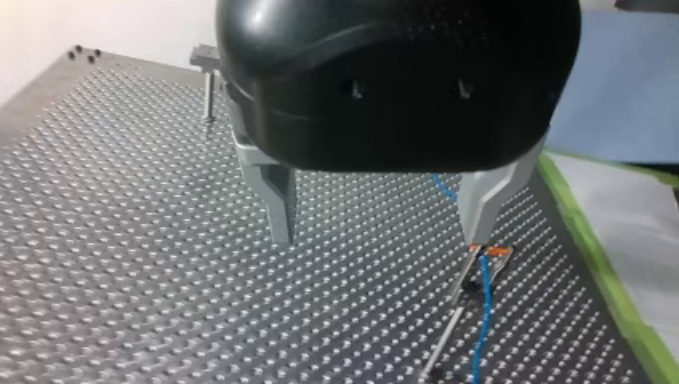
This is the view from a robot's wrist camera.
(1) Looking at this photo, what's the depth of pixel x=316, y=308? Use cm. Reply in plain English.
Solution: In this image, the depth of pixel x=316, y=308 is roughly 49.2 cm.
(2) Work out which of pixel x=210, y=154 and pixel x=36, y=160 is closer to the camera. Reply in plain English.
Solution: Between pixel x=210, y=154 and pixel x=36, y=160, the one that comes first in depth is pixel x=36, y=160.
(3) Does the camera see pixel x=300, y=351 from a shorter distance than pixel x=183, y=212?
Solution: yes
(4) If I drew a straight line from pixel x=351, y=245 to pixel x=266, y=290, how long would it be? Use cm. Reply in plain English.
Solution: The Euclidean distance from pixel x=351, y=245 to pixel x=266, y=290 measures 12.7 cm.
